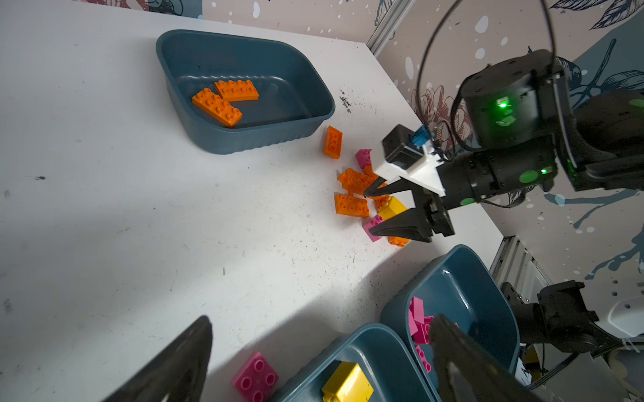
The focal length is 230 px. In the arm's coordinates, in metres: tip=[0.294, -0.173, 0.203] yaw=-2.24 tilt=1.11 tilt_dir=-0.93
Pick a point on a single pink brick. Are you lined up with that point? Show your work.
Single pink brick: pixel (255, 377)
Going straight down, the gripper lands at: (235, 344)
Gap right in the picture ≈ 0.020 m
Gap up in the picture ≈ -0.026 m
Picture right, in the arm's axes = (cos(yaw), sin(yaw)) = (cos(-2.24), sin(-2.24)) = (-0.620, -0.784)
Picture up, in the arm's axes = (-sin(yaw), cos(yaw)) = (0.784, -0.620)
Move = gap right · picture right + gap up · picture up = 0.020 · (-0.620, -0.784) + (-0.026) · (0.784, -0.620) = (-0.033, 0.000) m
Goal = tip + move = (0.294, -0.173) + (-0.033, 0.000) = (0.261, -0.173) m
Length of the move = √((-0.033)² + 0.000²) = 0.033 m
Lined up (within 0.02 m)? 0.033 ≥ 0.02, so no
